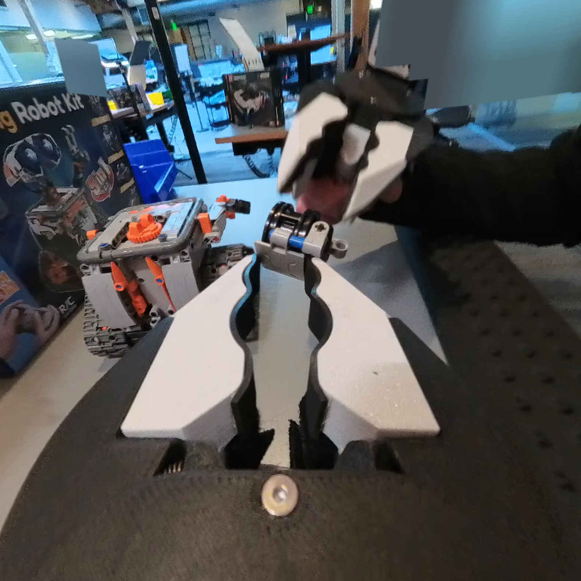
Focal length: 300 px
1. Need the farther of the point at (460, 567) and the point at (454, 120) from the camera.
point at (454, 120)
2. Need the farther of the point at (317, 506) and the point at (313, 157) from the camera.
point at (313, 157)
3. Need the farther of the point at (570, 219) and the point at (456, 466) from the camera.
point at (570, 219)
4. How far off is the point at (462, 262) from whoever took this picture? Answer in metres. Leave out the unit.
0.32
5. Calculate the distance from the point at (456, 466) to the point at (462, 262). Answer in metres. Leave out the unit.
0.31
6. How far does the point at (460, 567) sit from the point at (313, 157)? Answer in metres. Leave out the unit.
0.21
